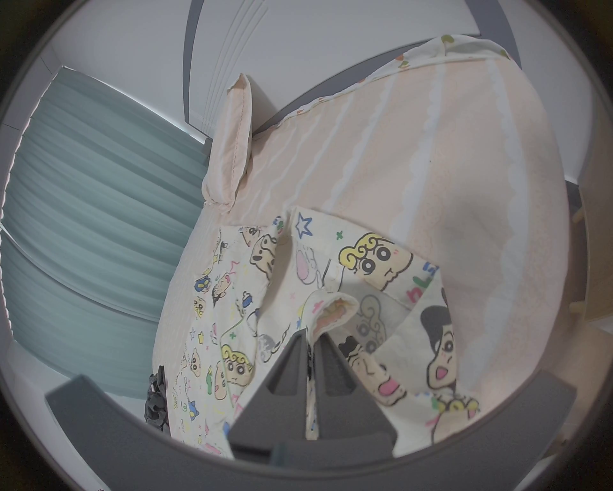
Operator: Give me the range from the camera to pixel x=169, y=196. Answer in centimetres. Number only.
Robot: 115.2
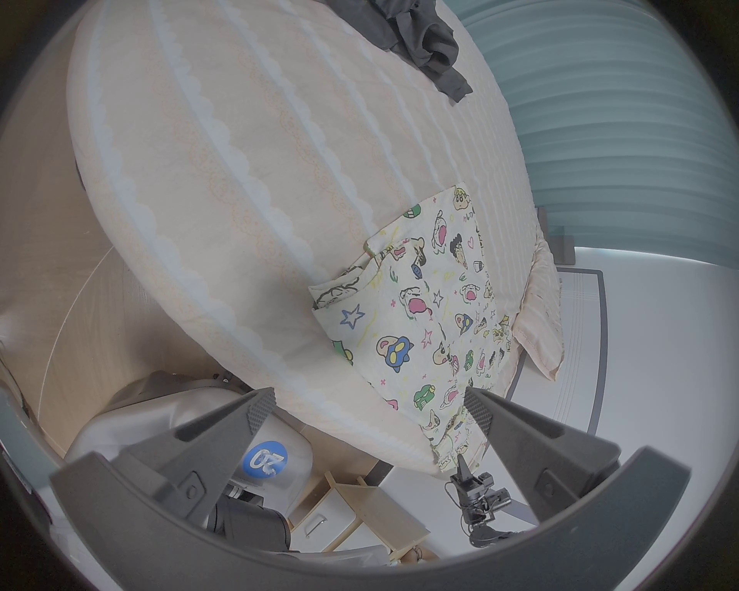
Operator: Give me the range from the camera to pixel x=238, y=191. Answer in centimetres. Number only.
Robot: 11.7
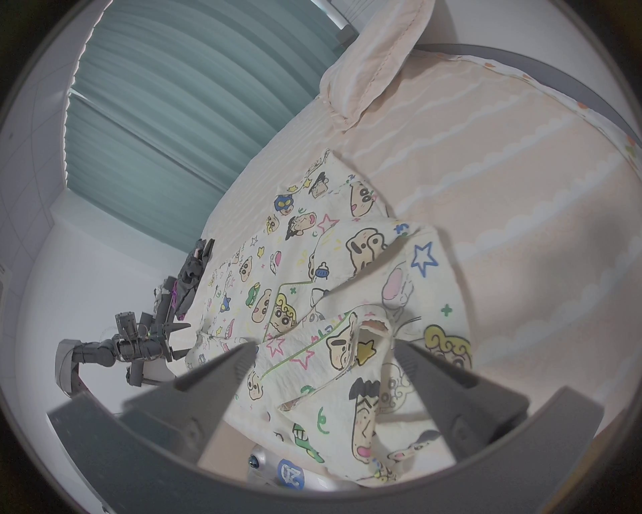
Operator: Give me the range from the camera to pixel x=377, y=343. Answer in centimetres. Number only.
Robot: 13.4
